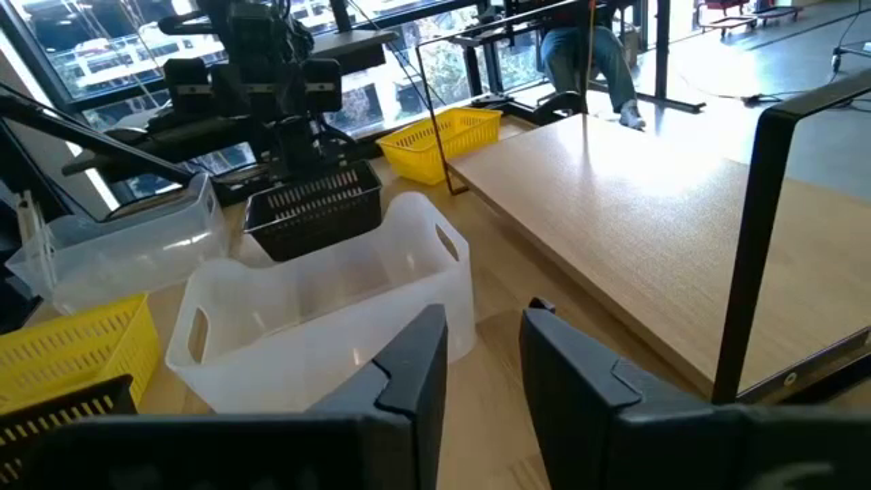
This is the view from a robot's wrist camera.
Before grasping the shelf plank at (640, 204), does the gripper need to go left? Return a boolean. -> False
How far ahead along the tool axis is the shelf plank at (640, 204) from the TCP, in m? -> 0.267 metres
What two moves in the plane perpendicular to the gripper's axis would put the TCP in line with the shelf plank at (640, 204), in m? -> 0.156 metres to the right, 0.042 metres down
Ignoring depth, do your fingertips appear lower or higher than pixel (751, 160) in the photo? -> Lower
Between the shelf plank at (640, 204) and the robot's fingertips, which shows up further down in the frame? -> The robot's fingertips
